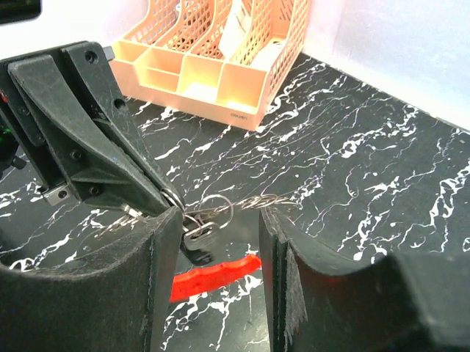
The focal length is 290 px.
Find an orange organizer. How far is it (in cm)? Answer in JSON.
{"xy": [185, 60], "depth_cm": 52.9}
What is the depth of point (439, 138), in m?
0.503
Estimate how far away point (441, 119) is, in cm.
52.9
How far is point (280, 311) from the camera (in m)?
0.095
